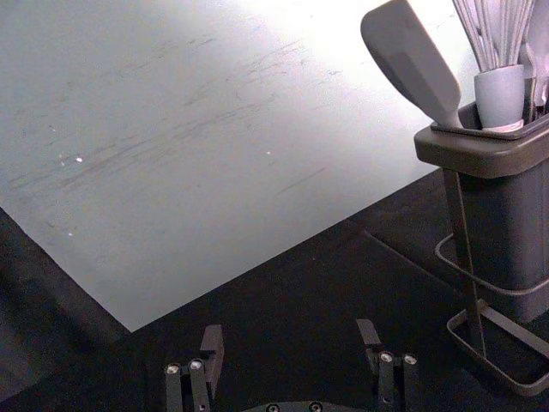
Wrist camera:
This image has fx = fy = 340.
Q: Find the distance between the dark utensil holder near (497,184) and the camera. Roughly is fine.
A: 16cm
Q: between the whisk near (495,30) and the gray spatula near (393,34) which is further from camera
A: the whisk
